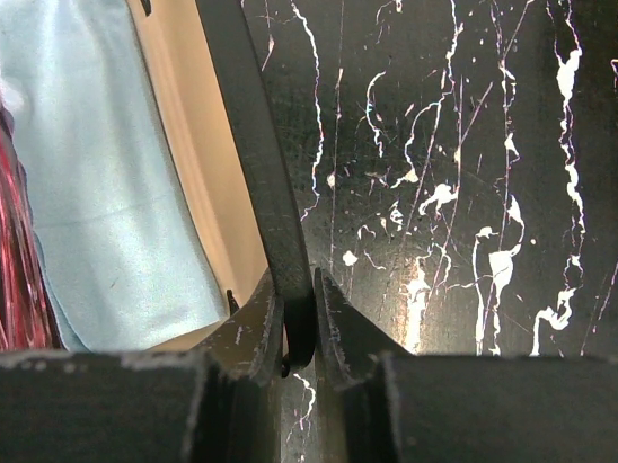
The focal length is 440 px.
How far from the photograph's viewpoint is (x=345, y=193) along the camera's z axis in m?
0.201

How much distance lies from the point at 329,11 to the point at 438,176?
92 mm

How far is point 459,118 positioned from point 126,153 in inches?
6.05

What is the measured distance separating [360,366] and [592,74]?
0.797ft

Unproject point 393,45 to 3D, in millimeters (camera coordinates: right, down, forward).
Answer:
(40, -88, 207)

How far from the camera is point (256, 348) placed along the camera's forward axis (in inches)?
3.29

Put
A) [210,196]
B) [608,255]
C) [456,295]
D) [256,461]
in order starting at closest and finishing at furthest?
[256,461]
[210,196]
[456,295]
[608,255]

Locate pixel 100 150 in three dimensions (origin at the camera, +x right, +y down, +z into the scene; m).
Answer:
(-0.080, -0.031, 0.167)

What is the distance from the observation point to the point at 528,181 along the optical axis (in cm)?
22.6

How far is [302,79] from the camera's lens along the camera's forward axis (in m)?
0.196

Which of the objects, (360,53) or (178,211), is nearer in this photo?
(178,211)

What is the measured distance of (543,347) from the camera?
0.228 m

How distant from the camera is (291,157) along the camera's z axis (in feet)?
0.639

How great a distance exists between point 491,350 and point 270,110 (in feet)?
0.561

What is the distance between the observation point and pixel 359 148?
0.203m

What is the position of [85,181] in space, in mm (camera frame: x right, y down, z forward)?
(-85, -19, 166)

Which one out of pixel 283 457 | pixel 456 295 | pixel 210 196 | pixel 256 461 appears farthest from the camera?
pixel 456 295

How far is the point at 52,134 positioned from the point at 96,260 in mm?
50

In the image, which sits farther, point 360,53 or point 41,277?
point 360,53

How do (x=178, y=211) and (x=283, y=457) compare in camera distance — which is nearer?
(x=178, y=211)

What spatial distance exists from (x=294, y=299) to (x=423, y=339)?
0.116m

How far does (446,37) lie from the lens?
214 mm

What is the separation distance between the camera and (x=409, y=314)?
20.9cm
